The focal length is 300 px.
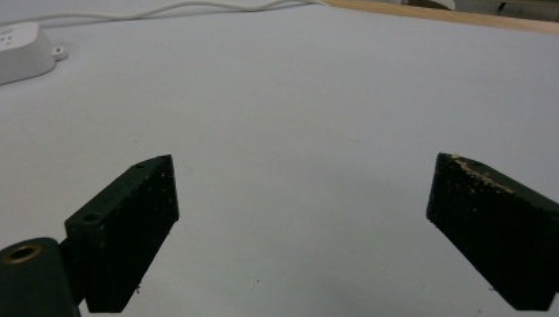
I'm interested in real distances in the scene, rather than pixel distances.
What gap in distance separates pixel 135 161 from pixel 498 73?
31.1cm

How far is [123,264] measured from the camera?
0.066 metres

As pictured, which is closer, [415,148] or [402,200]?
[402,200]

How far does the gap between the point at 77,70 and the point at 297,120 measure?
0.249 metres

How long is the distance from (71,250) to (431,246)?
0.497 ft

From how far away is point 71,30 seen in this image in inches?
15.29

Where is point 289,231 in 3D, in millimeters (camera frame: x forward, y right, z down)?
(159, 5, 39)

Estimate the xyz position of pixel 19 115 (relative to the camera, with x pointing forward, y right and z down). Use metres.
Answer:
(0.252, -0.225, -0.037)

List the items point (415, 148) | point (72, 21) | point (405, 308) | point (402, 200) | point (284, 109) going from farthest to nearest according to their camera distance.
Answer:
point (72, 21) → point (284, 109) → point (415, 148) → point (402, 200) → point (405, 308)

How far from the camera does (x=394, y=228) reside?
6.22 inches

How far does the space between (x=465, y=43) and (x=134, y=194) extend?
0.356m

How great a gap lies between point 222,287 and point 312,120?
5.37 inches

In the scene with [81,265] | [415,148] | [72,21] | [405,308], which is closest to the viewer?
[81,265]

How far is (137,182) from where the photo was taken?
0.248 ft

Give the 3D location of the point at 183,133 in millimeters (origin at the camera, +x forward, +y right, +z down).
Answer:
(224, -73, -19)

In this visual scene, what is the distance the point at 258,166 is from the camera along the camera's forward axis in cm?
19.5

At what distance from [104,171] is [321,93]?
176 mm

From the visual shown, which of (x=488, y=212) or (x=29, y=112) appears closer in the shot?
(x=488, y=212)

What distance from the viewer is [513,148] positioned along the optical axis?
196 mm

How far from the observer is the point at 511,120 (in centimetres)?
21.7

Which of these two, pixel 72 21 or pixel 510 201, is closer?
pixel 510 201

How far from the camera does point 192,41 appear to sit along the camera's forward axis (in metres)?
0.344

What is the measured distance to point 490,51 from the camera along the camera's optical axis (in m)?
0.295
